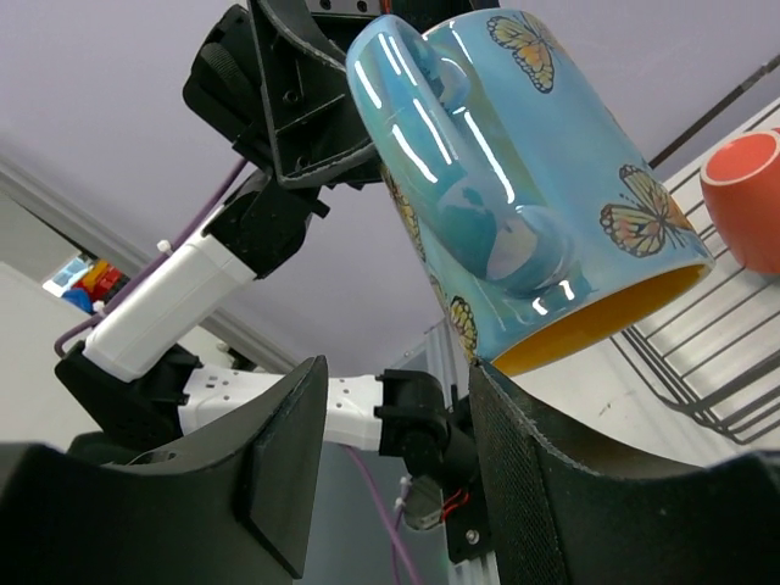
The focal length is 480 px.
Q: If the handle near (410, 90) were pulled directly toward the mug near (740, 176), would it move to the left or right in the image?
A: right
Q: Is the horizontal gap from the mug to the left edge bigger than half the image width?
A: yes
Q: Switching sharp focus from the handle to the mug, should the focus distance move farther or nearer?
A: farther
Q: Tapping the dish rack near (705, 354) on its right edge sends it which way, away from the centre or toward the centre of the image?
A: toward the centre
